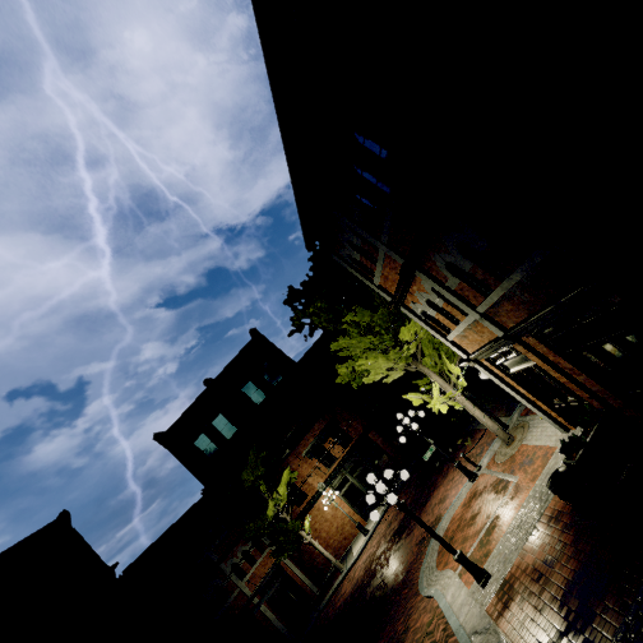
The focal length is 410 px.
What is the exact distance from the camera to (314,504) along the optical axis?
96.5 feet

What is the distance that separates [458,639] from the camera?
964 cm

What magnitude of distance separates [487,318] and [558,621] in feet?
18.7

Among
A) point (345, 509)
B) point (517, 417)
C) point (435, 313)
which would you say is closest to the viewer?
point (435, 313)

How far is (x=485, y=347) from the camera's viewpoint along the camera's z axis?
34.3ft

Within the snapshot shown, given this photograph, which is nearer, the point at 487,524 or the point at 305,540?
the point at 487,524

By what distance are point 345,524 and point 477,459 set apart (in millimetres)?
15150

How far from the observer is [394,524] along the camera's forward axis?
22510mm

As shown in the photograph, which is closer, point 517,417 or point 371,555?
point 517,417

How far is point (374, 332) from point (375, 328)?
1.35 ft

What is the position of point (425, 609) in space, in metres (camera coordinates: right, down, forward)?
(3.12, 8.52, 12.58)

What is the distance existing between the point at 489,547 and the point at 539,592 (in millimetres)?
3093

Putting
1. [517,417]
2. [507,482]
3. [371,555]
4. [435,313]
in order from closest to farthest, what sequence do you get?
[435,313] < [507,482] < [517,417] < [371,555]

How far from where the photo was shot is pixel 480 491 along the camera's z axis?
47.2 feet

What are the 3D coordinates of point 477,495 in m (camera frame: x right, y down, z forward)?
(5.47, 6.05, 14.38)

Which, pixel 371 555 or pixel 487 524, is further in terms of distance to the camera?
pixel 371 555

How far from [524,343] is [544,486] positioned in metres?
4.28

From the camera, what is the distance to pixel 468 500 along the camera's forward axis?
14.9 metres

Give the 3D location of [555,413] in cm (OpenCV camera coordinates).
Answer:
(656, 258, 1128)

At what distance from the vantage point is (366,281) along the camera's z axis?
1298 cm

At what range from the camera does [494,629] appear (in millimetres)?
8720

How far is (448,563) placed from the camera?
1302 cm

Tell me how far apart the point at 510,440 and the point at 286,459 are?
19029 mm
